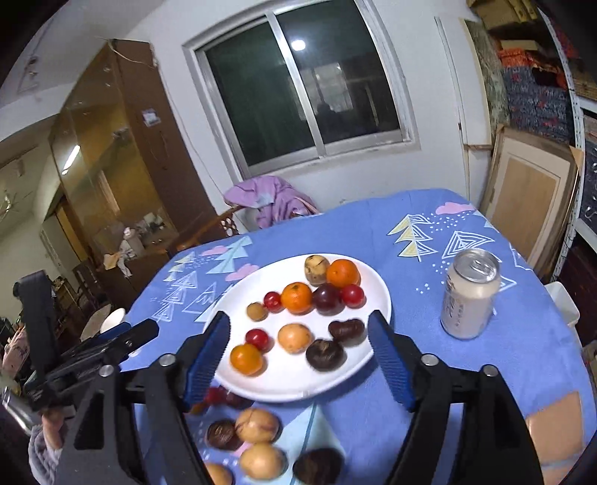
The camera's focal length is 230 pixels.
Comparing the spot at 164,321 with the pale can @ 468,294, the nearer to the camera is the pale can @ 468,294.
Seen from the camera, the white plate @ 369,283 lies at a depth of 0.309 meters.
The spot at 247,191 sits 1.141 meters from the camera.
The distance from the camera to the loose fruits @ 258,425 comes out to 0.176 meters.
The spot at 208,106 has a depth from the camera of 1.168 meters.
The camera is separated from the spot at 337,176 by 1.272 meters.
Of the spot at 337,373 and the spot at 294,106, the one farther from the camera is the spot at 294,106.
The camera is separated from the spot at 181,81 by 1.007 meters.
